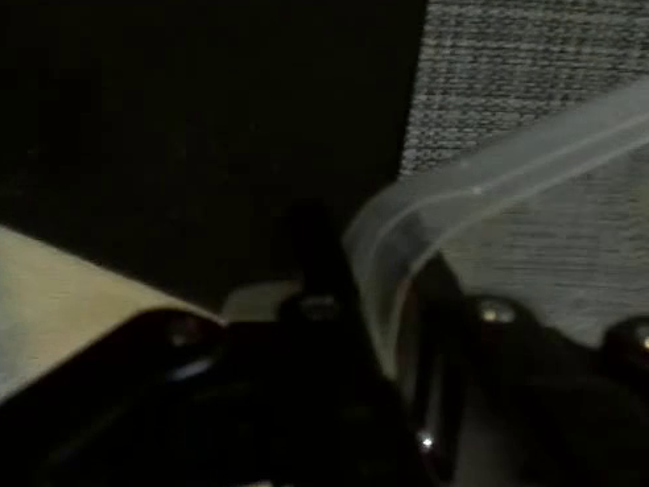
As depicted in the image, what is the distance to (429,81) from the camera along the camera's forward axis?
287 mm

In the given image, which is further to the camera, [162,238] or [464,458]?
[162,238]

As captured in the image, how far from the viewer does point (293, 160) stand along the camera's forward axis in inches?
12.00

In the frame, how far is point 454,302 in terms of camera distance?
0.449 feet

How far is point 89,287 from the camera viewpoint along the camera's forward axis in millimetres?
329

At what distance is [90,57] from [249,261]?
8.9 centimetres

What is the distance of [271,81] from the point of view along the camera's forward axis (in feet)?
0.948

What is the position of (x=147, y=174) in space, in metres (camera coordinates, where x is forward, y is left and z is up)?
(0.310, 0.058, 0.022)

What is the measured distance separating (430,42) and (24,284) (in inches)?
6.11

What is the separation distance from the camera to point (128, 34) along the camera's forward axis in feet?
0.921

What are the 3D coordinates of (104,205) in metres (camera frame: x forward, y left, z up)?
(0.318, 0.073, 0.013)

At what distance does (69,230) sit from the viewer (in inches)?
12.78

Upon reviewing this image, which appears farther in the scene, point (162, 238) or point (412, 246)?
point (162, 238)

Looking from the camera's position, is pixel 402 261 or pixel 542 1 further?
pixel 542 1

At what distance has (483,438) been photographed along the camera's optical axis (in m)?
0.121

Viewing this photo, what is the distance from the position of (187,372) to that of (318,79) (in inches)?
7.33

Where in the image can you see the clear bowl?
(588, 133)

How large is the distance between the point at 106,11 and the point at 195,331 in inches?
7.15
